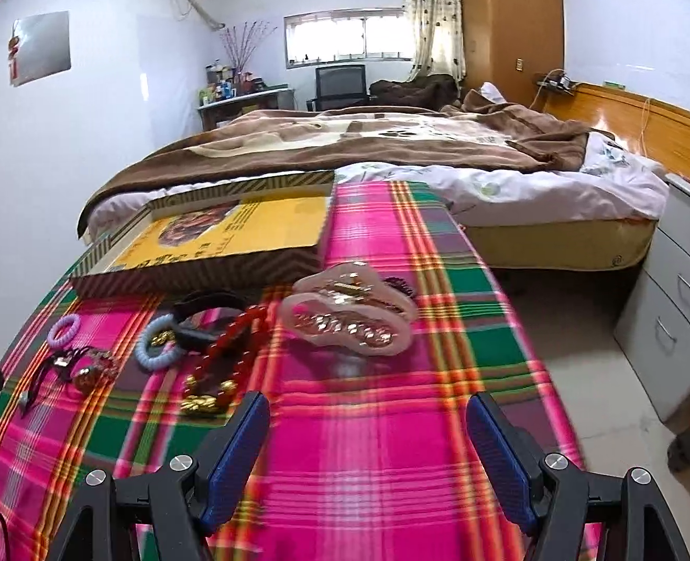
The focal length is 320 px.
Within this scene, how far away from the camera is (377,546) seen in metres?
0.108

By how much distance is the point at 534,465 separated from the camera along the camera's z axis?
6.2cm

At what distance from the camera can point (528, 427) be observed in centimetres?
14.8

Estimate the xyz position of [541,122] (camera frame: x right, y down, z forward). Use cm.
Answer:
(88.9, -76.3, 116.5)

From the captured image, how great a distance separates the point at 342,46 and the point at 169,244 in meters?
2.905

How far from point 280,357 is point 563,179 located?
2.759 feet

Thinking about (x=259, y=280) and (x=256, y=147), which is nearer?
(x=259, y=280)

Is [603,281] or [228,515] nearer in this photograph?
[228,515]

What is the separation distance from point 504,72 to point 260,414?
2.351m

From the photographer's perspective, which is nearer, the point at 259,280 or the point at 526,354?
the point at 526,354

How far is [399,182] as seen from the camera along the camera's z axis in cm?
49.0

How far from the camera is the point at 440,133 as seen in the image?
117.1 cm

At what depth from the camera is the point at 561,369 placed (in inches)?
29.15

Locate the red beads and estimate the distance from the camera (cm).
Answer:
(231, 349), 21.6 cm

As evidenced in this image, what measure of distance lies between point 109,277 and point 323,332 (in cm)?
25.4

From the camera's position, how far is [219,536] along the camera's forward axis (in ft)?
0.370

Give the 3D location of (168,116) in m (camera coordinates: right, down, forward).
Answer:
(-1.313, -1.249, 1.915)

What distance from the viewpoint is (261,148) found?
3.373ft
